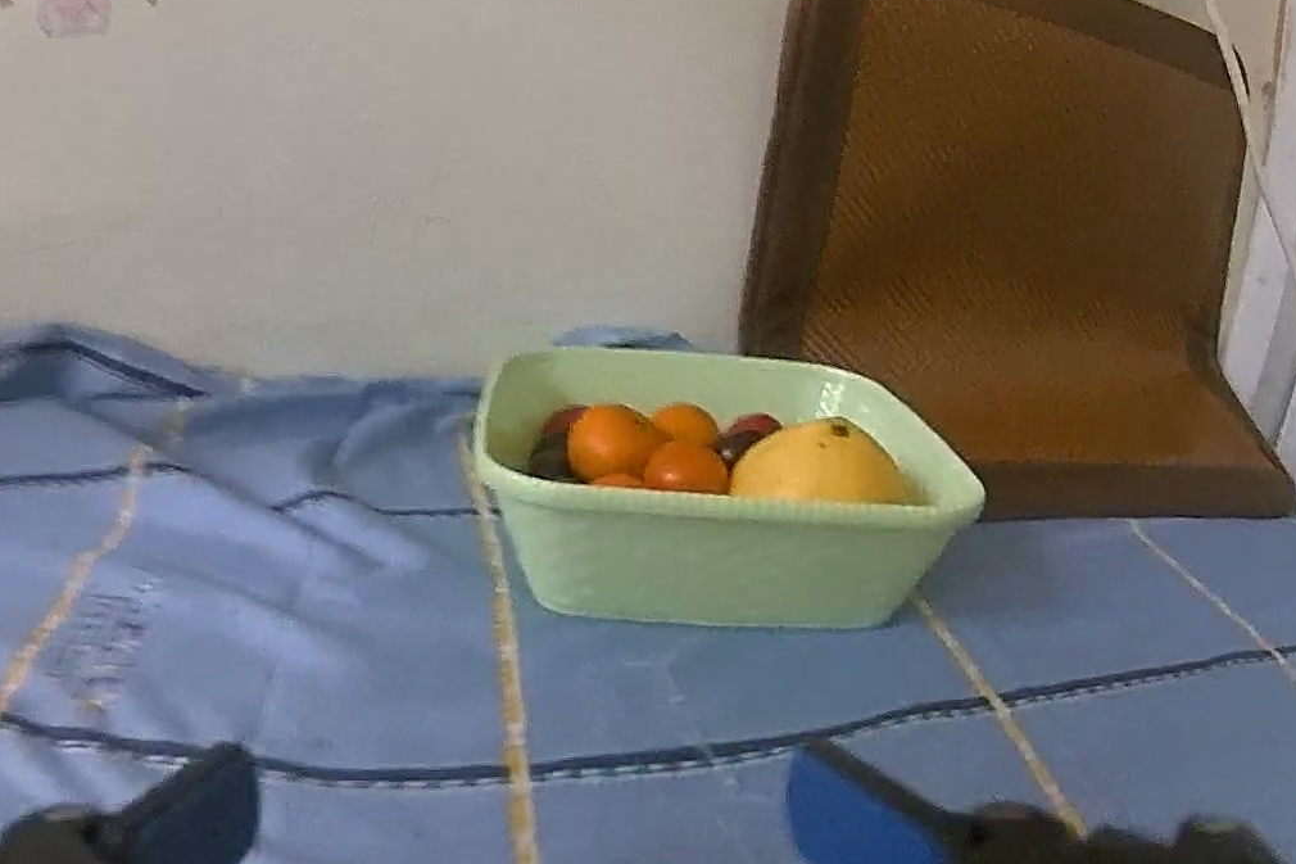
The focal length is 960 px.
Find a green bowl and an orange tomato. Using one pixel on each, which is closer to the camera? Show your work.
Green bowl: pixel (687, 559), depth ≈ 29.7 cm
Orange tomato: pixel (608, 443), depth ≈ 35.2 cm
Comparison: 29.7 < 35.2
Closer: green bowl
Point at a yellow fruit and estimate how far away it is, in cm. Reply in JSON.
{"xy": [821, 460], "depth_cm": 30.4}
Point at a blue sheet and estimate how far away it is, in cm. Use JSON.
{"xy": [109, 559], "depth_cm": 33.4}
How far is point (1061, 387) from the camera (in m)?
0.51
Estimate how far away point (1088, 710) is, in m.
0.28
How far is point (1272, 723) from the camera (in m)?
0.27
